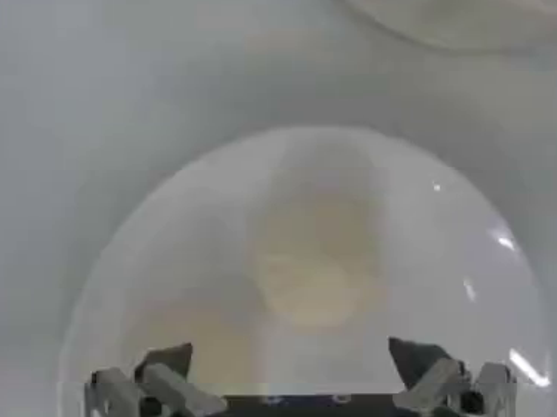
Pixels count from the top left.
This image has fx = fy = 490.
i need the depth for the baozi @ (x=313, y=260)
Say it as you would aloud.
thirty centimetres

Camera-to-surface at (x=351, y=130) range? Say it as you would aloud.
twenty-nine centimetres

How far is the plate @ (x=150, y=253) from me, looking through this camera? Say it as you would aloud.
twenty-seven centimetres

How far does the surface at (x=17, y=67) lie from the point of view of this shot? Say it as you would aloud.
twenty-eight centimetres

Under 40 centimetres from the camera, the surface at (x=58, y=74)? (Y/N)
Y

